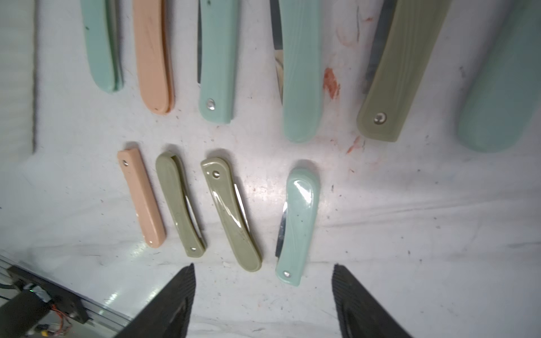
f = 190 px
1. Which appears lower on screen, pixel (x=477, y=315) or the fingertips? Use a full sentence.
In the photo, pixel (x=477, y=315) appears lower than the fingertips.
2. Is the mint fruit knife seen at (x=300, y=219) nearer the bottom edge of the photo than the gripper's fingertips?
No.
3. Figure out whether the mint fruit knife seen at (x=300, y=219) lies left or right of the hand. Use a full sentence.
Relative to the end effector, the mint fruit knife seen at (x=300, y=219) falls on the right.
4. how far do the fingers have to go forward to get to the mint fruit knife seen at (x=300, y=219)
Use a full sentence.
Along where the gripper points, the separation between its tips and the mint fruit knife seen at (x=300, y=219) is 4.0 centimetres.
